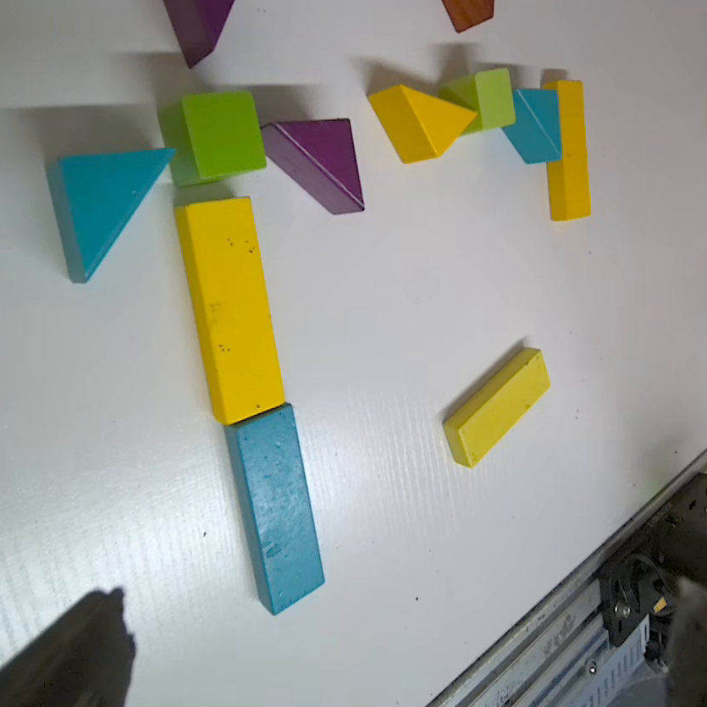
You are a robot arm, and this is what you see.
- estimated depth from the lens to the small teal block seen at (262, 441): 257 millimeters
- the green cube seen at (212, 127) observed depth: 220 millimeters
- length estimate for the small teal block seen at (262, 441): 88 millimeters
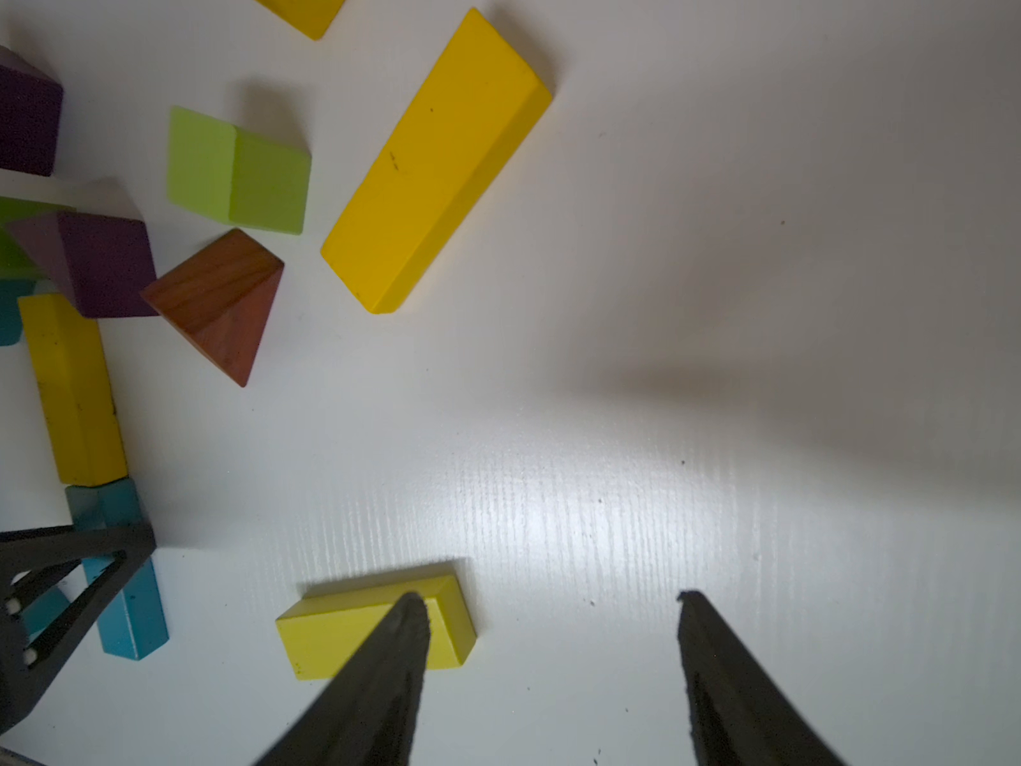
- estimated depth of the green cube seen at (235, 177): 142 millimeters
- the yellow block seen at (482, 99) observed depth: 127 millimeters
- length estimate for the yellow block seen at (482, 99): 87 millimeters
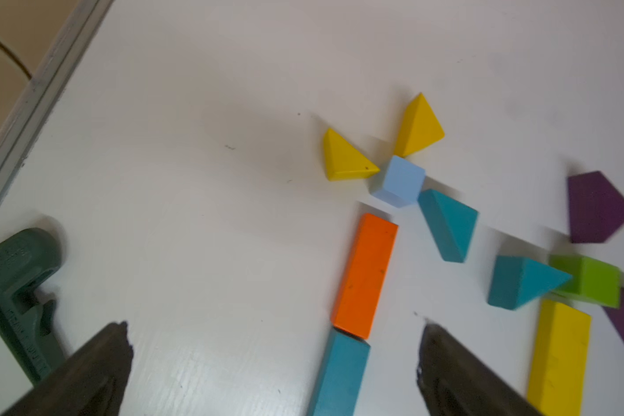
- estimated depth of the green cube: 228 millimeters
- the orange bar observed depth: 232 millimeters
